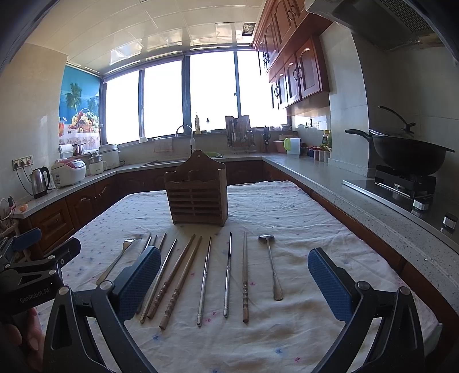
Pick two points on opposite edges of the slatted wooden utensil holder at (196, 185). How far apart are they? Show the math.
Real size ≈ 18.9 cm
Edges: (194, 152), (197, 223)
Size in pixels = sqrt((197 - 194)^2 + (223 - 152)^2) = 71 px
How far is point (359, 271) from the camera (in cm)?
22.3
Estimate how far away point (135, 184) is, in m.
1.522
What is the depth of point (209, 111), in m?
2.033
